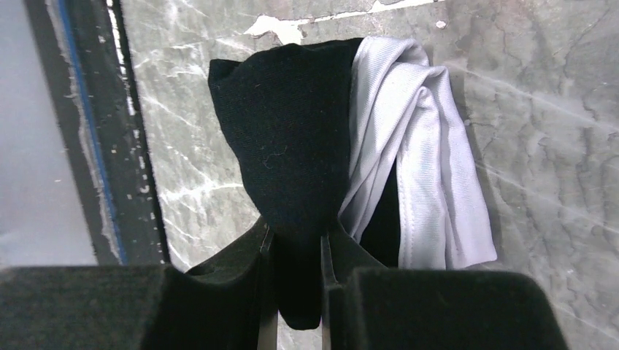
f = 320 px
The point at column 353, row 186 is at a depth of 119 mm.
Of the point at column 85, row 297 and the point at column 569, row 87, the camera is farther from the point at column 569, row 87.
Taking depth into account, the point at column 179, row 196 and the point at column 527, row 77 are 208 mm apart.
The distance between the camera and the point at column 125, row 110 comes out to 226 mm.
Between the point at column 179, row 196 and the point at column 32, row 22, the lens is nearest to the point at column 179, row 196.
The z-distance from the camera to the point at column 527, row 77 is 103 mm.
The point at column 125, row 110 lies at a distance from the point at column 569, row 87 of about 252 mm.
